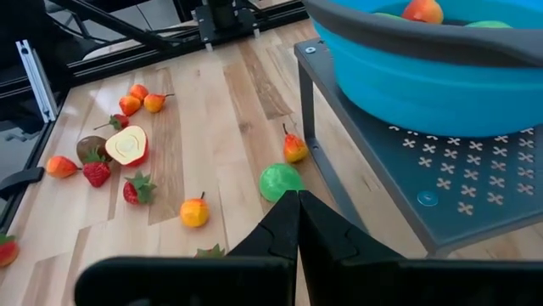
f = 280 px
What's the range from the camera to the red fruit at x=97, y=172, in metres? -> 0.37 m
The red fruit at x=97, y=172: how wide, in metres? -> 0.03 m
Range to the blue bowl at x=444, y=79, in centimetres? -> 11 cm
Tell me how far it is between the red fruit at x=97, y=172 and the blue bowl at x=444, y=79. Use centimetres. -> 40 cm
